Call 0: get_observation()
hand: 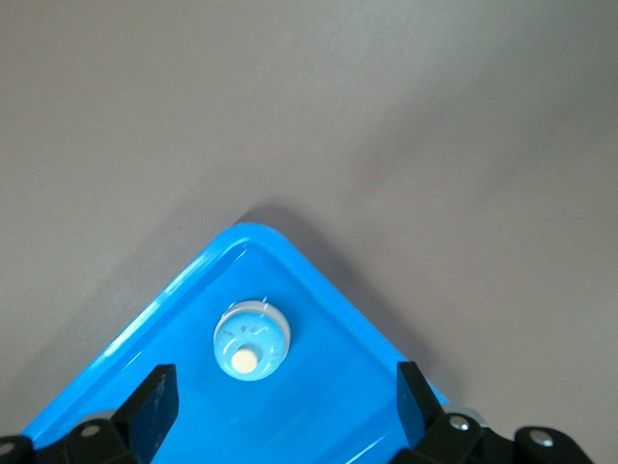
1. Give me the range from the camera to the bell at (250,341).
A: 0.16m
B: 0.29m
B
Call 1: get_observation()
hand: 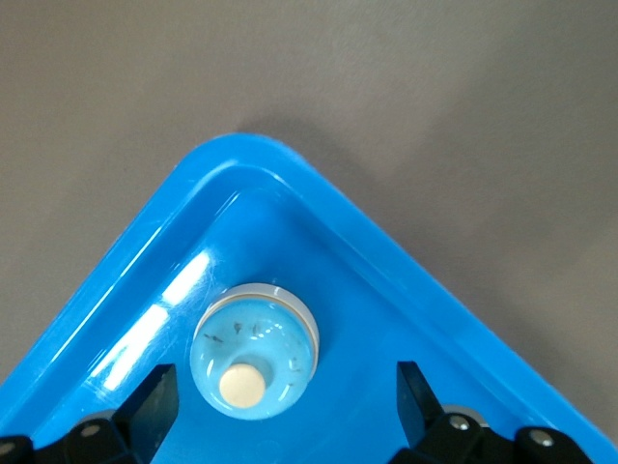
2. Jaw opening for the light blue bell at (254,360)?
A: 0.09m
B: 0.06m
B
